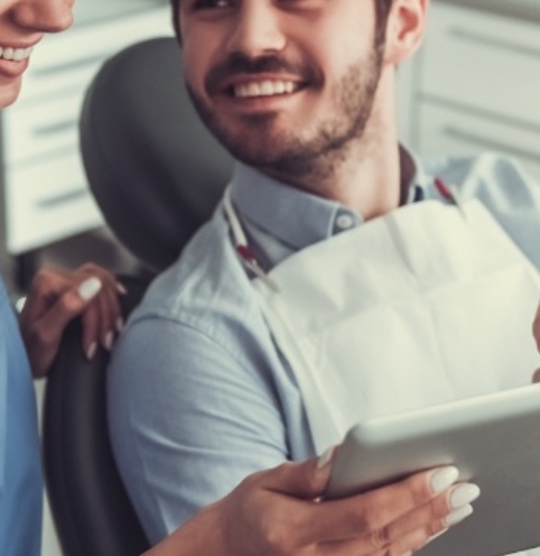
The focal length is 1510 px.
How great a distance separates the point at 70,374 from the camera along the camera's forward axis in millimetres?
1349

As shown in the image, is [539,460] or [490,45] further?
[490,45]

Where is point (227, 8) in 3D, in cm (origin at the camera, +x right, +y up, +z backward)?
(-4, 26, -145)

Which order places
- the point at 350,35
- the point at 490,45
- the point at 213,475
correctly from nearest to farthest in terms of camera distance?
1. the point at 213,475
2. the point at 350,35
3. the point at 490,45

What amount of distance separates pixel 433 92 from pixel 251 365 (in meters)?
1.97

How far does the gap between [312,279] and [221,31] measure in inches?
10.0

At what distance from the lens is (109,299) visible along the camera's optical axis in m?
1.42

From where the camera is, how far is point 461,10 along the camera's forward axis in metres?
3.09

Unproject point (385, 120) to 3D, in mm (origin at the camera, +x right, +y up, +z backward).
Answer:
(117, 161, -1547)

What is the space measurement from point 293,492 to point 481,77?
2.28 metres

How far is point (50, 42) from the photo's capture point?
3.14 m

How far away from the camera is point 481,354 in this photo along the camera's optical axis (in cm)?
143

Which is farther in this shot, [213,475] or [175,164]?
[175,164]

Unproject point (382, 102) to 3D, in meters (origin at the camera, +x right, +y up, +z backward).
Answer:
(0.11, 0.18, -1.55)

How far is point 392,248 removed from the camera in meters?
1.47

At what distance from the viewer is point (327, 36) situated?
1.45m

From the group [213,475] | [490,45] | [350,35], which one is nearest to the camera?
[213,475]

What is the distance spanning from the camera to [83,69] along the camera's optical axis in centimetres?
327

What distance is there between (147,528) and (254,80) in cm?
44

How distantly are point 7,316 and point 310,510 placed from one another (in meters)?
0.44

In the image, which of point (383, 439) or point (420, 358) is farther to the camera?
point (420, 358)

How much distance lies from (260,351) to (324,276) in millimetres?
120

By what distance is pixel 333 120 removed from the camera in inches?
57.9
